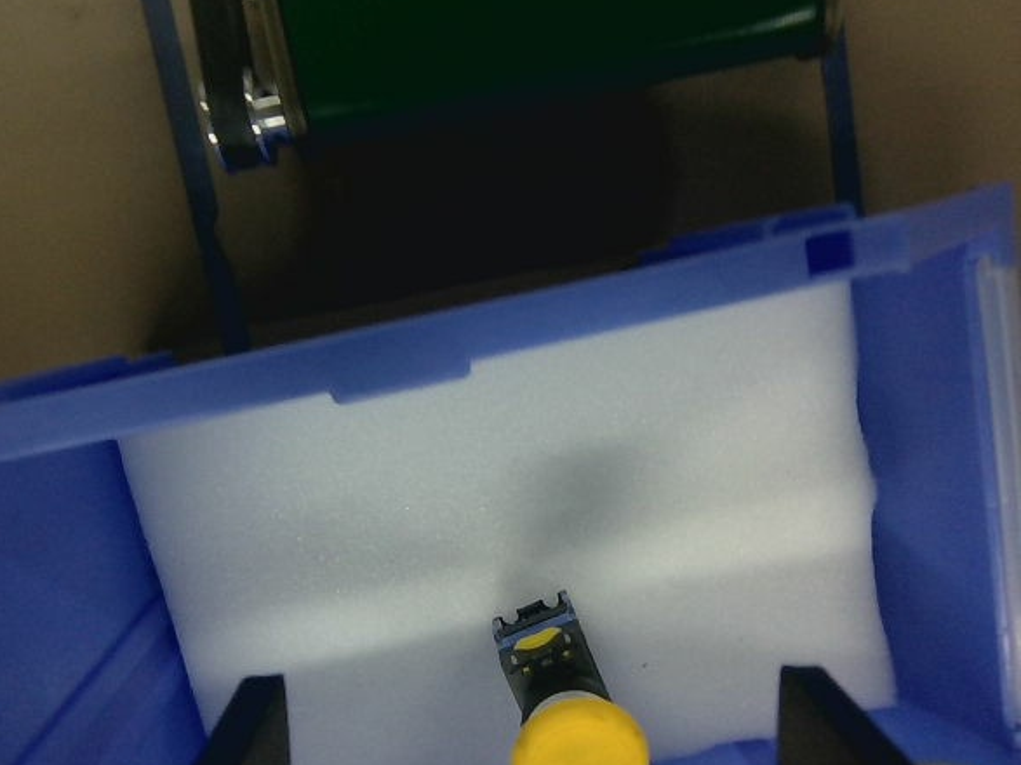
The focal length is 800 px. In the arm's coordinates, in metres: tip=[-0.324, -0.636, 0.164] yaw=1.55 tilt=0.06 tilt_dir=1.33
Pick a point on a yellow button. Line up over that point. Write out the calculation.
Yellow button: pixel (581, 750)
Where the gripper would land: (480, 519)
Gap right in the picture ≈ 0.023 m
Gap up in the picture ≈ -0.050 m
Picture right, in the arm's axes = (cos(yaw), sin(yaw)) = (cos(1.55), sin(1.55)) = (0.021, 1.000)
Picture up, in the arm's axes = (-sin(yaw), cos(yaw)) = (-1.000, 0.021)
Move = gap right × picture right + gap up × picture up = 0.023 × (0.021, 1.000) + (-0.050) × (-1.000, 0.021) = (0.050, 0.022) m
New position = tip + move = (-0.324, -0.636) + (0.050, 0.022) = (-0.274, -0.614) m
Length of the move = √(0.050² + 0.022²) = 0.055 m
Lined up already (within 0.02 m)? 0.055 ≥ 0.02, so no
